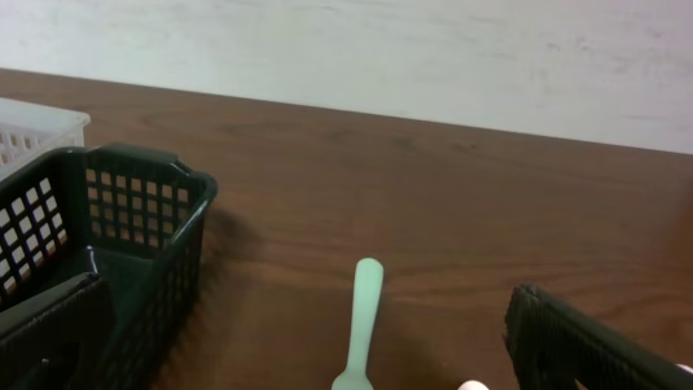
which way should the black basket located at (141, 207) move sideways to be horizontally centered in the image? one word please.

Right

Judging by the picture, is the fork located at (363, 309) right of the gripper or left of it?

Right

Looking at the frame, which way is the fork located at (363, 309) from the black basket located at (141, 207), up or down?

Down

